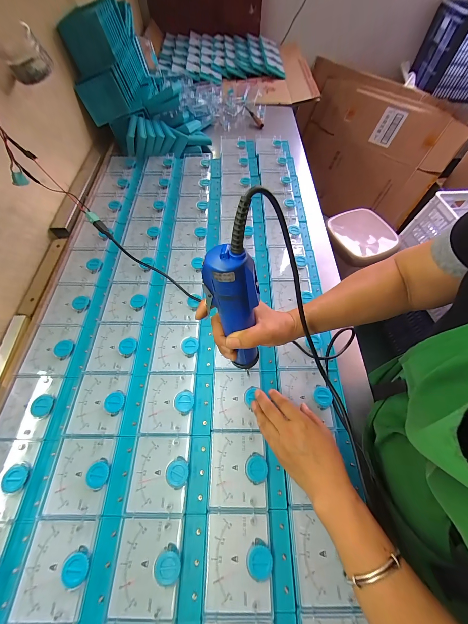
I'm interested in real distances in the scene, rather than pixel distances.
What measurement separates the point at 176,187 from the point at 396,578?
2.634 ft

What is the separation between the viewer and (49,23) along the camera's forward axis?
57.7 centimetres

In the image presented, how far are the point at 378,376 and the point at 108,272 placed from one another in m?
0.60

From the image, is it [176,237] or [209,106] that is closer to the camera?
[176,237]

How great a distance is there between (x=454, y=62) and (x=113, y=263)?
1942 mm

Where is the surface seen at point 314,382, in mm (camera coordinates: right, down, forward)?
(141, 124, 412)

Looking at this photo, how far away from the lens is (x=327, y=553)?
12.15 inches

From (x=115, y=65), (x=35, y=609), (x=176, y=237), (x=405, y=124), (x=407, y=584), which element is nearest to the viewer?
(x=407, y=584)

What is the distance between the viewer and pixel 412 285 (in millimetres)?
311

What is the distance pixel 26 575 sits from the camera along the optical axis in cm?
29.5

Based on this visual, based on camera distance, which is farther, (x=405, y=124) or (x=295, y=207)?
(x=405, y=124)

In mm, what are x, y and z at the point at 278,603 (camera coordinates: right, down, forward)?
(54, 355, 288)

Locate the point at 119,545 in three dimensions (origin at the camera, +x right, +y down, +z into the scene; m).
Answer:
(-0.150, 0.308, 0.311)

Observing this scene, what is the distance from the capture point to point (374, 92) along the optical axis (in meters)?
1.31

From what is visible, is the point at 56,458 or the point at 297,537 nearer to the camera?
the point at 297,537

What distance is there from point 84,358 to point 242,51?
5.028 ft

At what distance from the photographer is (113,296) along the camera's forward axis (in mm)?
491

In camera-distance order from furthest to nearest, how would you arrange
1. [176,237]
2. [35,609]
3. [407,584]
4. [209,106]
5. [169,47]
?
[169,47], [209,106], [176,237], [35,609], [407,584]

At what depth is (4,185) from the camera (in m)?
0.46

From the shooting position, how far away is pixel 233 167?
69.9 cm

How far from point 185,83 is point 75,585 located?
4.157ft

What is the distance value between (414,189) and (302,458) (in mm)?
1820

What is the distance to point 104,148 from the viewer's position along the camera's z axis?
731 millimetres
